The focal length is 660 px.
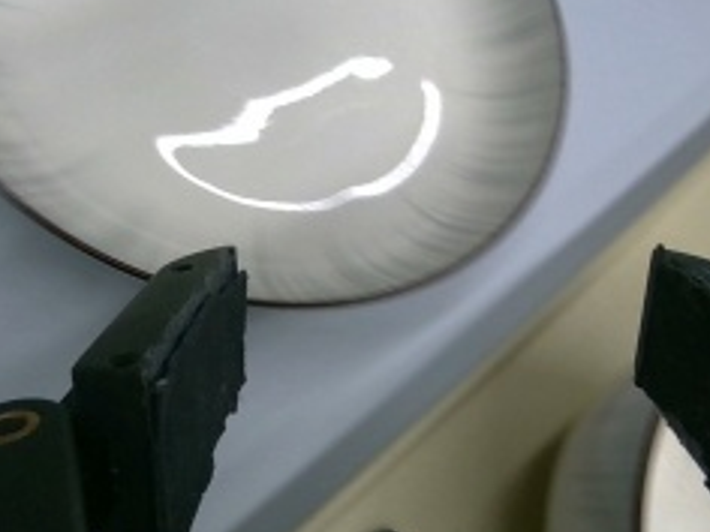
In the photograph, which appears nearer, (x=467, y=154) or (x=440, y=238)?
(x=440, y=238)

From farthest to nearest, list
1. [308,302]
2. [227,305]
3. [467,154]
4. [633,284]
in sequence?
1. [633,284]
2. [467,154]
3. [308,302]
4. [227,305]

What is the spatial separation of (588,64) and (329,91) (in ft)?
0.388

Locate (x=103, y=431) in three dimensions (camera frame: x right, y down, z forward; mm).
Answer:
(-26, 17, 70)

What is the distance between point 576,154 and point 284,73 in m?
0.113

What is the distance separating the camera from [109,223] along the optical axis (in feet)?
0.522

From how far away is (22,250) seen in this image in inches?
6.55

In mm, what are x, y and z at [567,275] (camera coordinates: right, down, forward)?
(72, 3, 219)

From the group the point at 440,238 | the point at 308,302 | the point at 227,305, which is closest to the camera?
the point at 227,305

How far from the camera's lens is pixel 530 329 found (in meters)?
0.201

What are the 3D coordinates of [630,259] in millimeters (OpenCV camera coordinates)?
(99, -2, 229)

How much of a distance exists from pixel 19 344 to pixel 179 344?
105mm

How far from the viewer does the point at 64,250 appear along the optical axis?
17.0 centimetres

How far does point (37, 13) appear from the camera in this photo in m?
0.173

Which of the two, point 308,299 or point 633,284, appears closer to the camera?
point 308,299

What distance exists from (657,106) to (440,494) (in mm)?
182

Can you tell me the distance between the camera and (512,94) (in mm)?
207

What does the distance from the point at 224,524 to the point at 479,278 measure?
4.11 inches

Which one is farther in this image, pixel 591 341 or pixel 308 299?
pixel 591 341

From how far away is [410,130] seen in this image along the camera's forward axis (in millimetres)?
203

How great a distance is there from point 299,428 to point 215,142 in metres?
0.082

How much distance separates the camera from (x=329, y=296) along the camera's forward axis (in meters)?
0.158

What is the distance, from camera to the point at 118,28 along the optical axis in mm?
181
